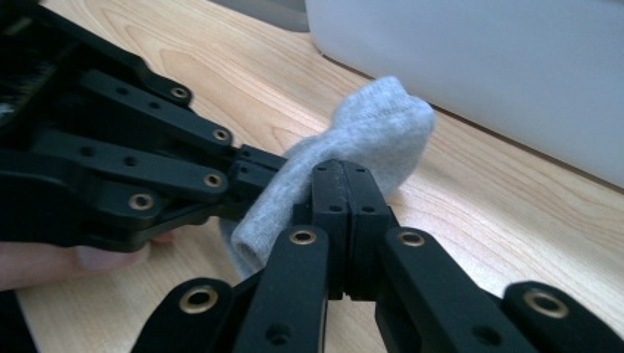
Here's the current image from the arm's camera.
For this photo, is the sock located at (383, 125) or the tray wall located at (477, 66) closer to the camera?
The sock
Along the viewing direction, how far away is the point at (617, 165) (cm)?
Around 13.3cm
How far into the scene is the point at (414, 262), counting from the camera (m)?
Around 0.061m
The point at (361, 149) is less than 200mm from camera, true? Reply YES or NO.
YES
